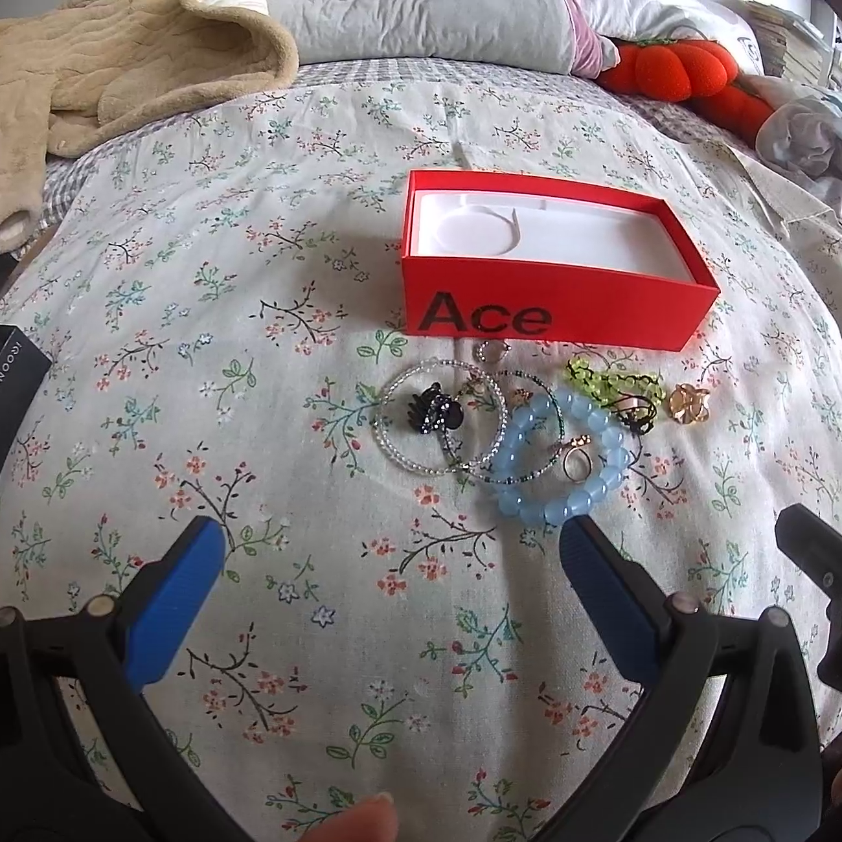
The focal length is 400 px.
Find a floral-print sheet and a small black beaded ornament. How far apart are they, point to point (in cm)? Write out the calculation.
Floral-print sheet: at (382, 633), depth ≈ 14.4 cm
Small black beaded ornament: at (432, 410), depth ≈ 18.8 cm
Difference in the image plane ≈ 9.4 cm
Depth difference = 18.8 − 14.4 = 4.4 cm
Straight-line distance = √(difference in the image plane² + depth difference²) = √(9.4² + 4.4²) = 10.4 cm
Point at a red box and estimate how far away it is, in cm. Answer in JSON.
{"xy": [487, 296], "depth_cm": 19.1}
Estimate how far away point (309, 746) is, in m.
0.12
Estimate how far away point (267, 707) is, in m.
0.13
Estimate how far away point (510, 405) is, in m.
0.20
